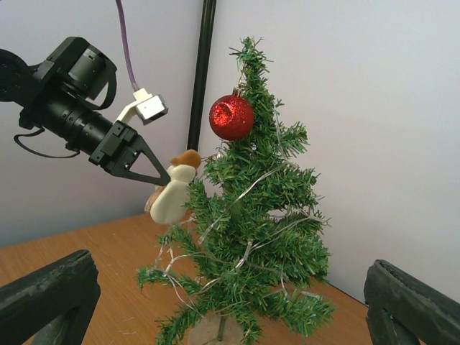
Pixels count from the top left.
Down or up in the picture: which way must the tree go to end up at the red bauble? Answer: up
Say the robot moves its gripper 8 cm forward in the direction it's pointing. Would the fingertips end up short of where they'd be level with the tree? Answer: yes
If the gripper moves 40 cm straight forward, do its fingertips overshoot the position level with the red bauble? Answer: yes
